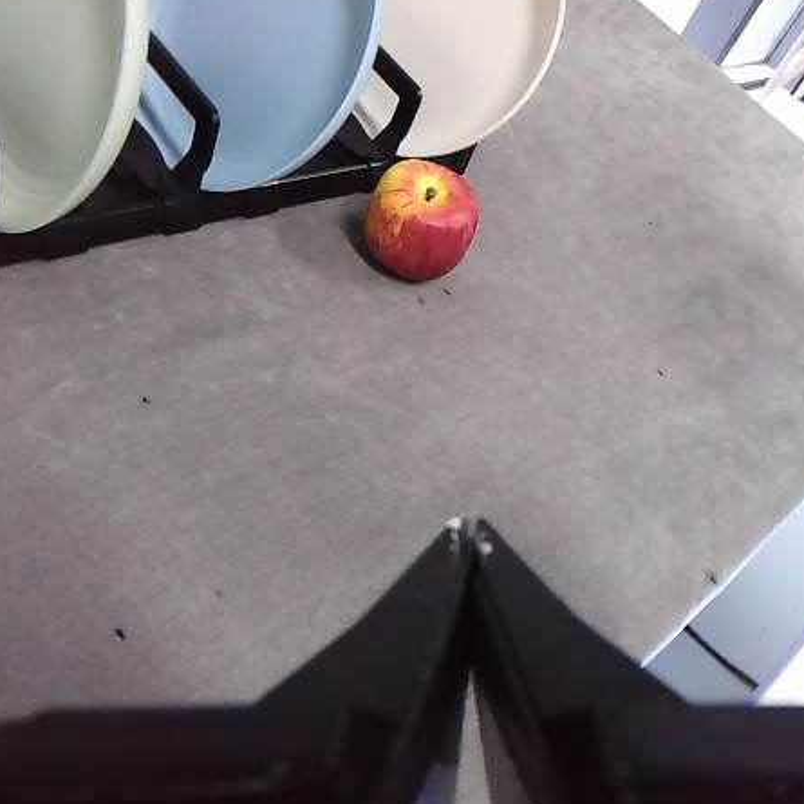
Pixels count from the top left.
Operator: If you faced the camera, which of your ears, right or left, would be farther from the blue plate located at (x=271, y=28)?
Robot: Left
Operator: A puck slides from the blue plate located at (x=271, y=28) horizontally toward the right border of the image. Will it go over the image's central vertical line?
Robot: Yes
